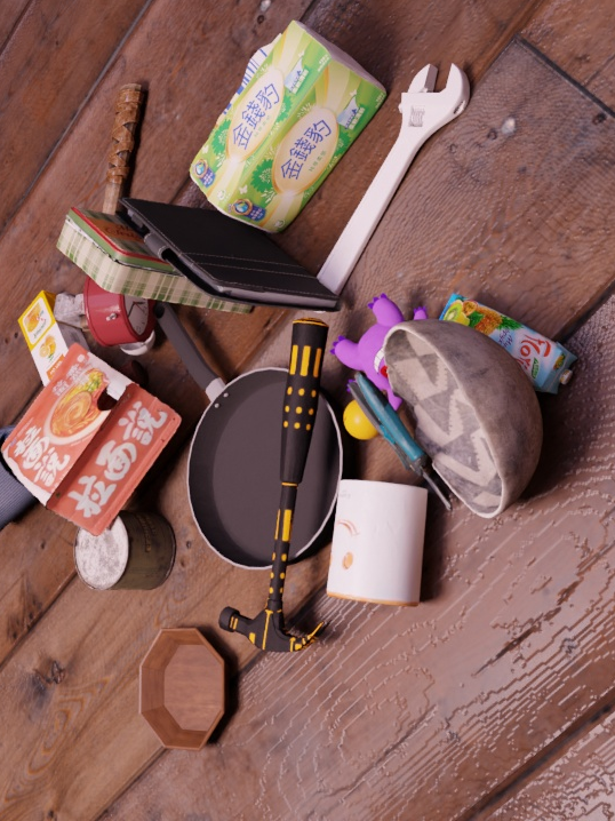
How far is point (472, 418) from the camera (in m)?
0.833
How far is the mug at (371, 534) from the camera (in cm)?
94.4
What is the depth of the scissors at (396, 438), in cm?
95.4
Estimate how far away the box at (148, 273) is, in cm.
110.2
